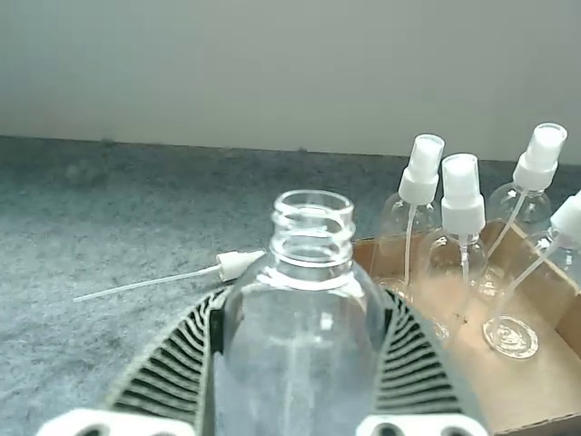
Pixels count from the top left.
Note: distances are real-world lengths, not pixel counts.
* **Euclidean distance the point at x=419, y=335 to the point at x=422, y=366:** 1.0cm.
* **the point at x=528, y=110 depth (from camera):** 46.1cm.
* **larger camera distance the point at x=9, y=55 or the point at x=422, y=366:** The point at x=9, y=55.
